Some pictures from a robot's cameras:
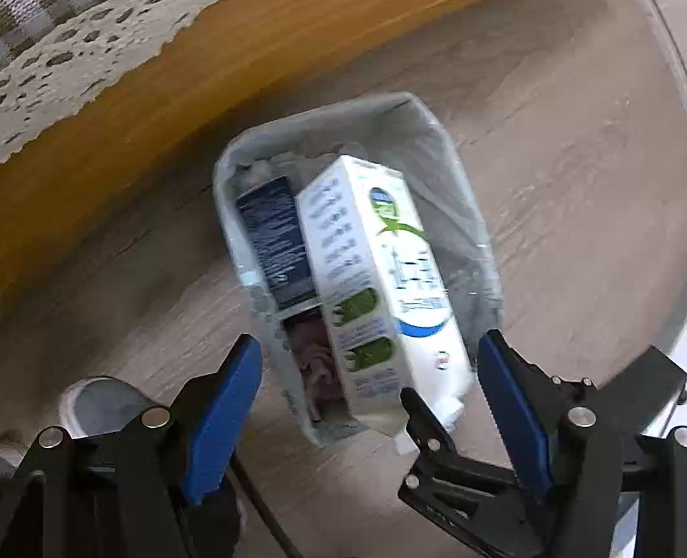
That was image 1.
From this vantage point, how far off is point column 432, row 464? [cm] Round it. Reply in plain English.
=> In camera coordinates, point column 432, row 464 has a depth of 19 cm.
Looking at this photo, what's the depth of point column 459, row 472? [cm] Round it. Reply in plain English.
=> The camera is separated from point column 459, row 472 by 18 cm.
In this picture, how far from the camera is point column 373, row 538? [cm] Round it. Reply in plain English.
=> The distance from the camera to point column 373, row 538 is 56 cm.
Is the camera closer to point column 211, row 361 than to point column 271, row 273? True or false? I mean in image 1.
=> false
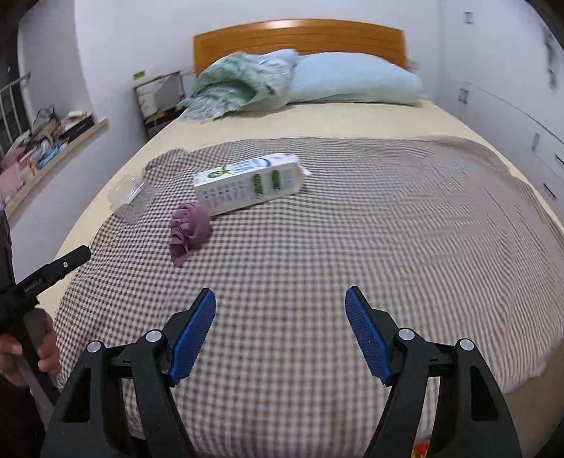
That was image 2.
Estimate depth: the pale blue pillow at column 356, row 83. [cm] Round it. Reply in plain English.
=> The estimated depth of the pale blue pillow at column 356, row 83 from the camera is 97 cm.
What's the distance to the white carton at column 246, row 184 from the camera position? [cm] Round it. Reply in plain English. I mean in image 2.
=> The white carton at column 246, row 184 has a depth from the camera of 41 cm.
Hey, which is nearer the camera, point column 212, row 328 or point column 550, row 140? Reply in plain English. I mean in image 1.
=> Between point column 212, row 328 and point column 550, row 140, the lens is nearest to point column 212, row 328.
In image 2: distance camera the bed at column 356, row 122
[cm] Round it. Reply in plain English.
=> The bed at column 356, row 122 has a depth from the camera of 81 cm.
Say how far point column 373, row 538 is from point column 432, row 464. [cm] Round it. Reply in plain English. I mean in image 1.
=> Point column 373, row 538 and point column 432, row 464 sit about 51 cm from each other.
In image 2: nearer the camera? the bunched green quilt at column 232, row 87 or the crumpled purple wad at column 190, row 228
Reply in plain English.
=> Of the bunched green quilt at column 232, row 87 and the crumpled purple wad at column 190, row 228, the one in front from the camera's view is the crumpled purple wad.
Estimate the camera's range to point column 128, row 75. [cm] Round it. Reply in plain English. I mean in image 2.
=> From where the picture was taken, point column 128, row 75 is about 120 cm away.
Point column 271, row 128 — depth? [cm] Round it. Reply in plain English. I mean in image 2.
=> The distance between the lens and point column 271, row 128 is 80 cm.
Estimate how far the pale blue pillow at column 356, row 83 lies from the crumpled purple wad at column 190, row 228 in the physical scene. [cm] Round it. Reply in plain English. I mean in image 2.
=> Straight-line distance, the crumpled purple wad at column 190, row 228 to the pale blue pillow at column 356, row 83: 113 cm.
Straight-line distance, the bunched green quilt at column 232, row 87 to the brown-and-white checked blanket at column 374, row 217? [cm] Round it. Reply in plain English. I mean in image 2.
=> From the bunched green quilt at column 232, row 87 to the brown-and-white checked blanket at column 374, row 217 it is 90 cm.
